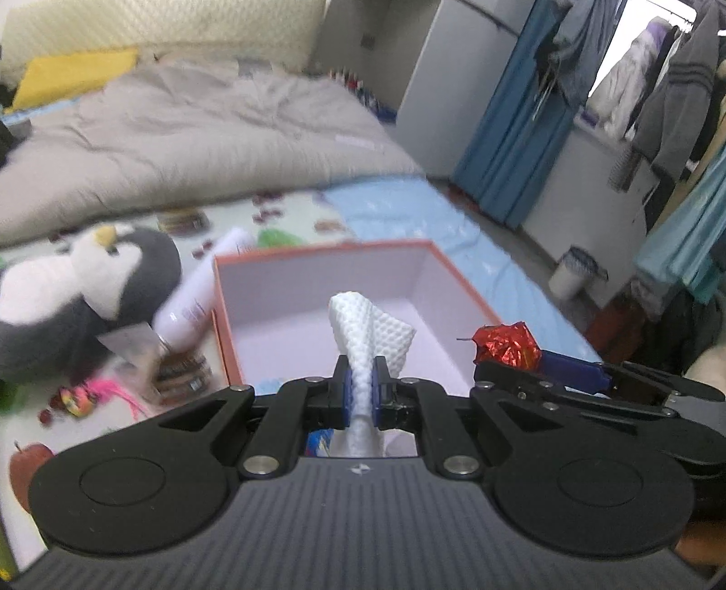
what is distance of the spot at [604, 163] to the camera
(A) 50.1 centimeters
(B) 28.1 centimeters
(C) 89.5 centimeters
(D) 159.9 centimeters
D

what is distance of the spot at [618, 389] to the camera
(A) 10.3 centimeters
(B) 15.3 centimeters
B

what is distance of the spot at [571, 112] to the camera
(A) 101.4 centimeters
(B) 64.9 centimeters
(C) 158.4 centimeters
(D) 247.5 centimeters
C

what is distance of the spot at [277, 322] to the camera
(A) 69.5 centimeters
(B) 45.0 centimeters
B

